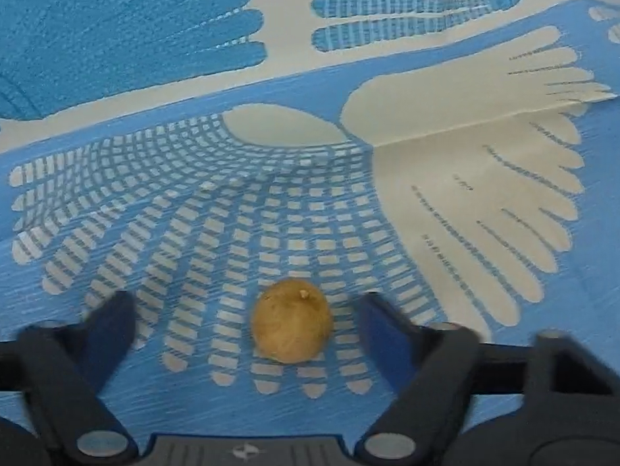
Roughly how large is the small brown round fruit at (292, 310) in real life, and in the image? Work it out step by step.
Actual size ≈ 2.6 cm
Edges: (292, 278), (292, 363)
Size in pixels = 363 − 278 = 85 px
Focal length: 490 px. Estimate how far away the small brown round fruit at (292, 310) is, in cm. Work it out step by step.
Depth = focal length × actual size / size in pixels = 490 × 2.6 / 85 = 15.0 cm
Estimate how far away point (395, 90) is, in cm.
19.1
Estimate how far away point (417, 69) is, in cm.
19.5
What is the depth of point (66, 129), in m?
0.186
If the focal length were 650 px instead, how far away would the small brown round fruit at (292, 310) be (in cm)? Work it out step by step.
Depth = focal length × actual size / size in pixels = 650 × 2.6 / 85 = 19.9 cm
